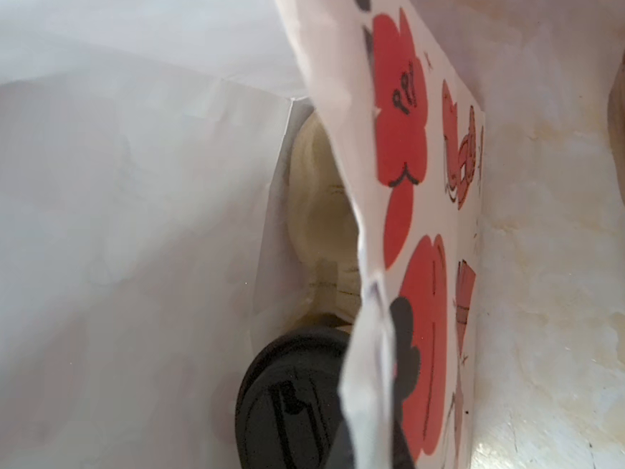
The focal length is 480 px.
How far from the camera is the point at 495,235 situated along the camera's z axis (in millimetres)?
294

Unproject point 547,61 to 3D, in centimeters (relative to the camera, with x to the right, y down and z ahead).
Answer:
(14.8, -10.2, 27.6)

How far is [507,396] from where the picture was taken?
293mm

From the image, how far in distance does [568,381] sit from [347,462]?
245 millimetres

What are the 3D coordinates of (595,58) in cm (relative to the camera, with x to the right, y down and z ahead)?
(17.3, -10.0, 26.4)

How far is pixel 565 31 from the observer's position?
0.27 metres

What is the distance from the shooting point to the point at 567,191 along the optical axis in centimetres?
27.4

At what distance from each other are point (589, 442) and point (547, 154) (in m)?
0.16

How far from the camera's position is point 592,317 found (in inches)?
10.61

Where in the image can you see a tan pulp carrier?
[323, 203]

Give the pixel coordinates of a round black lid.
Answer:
(287, 425)

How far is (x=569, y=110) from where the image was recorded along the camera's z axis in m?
0.27

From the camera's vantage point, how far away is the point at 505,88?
0.947ft

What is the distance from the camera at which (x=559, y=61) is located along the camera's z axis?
273 mm
